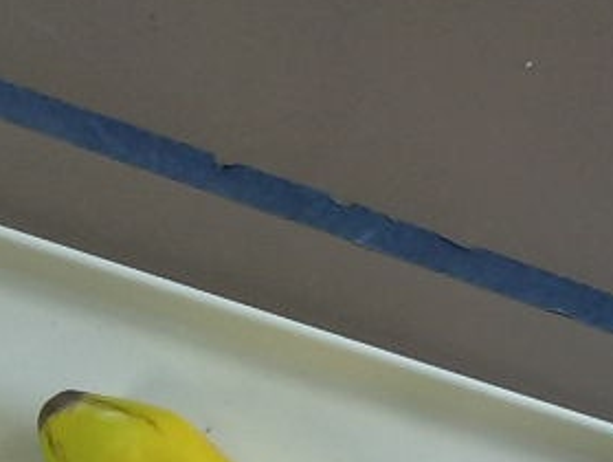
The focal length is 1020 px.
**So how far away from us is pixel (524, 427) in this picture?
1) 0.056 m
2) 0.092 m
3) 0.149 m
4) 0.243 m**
4

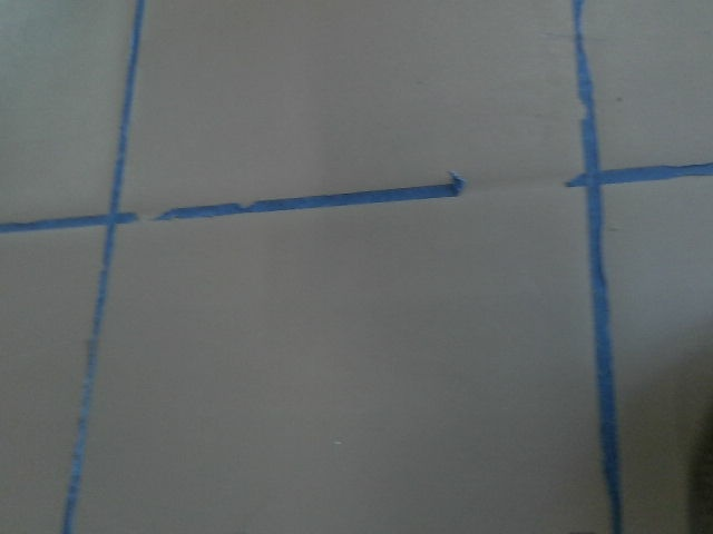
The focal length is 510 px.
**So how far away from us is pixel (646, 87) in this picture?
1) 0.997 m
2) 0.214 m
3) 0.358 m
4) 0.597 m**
3

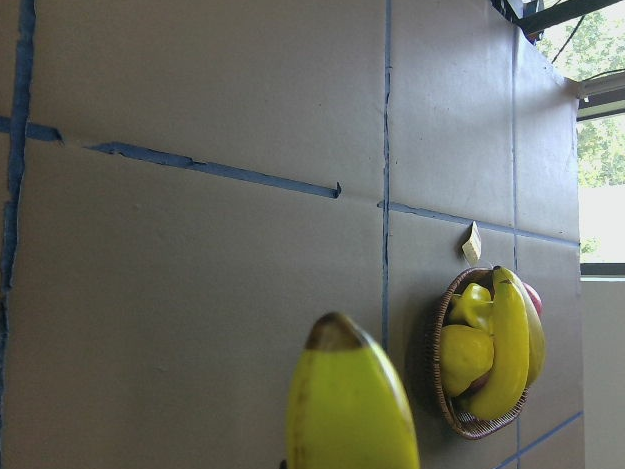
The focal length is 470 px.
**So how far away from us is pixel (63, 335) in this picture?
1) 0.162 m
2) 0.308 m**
2

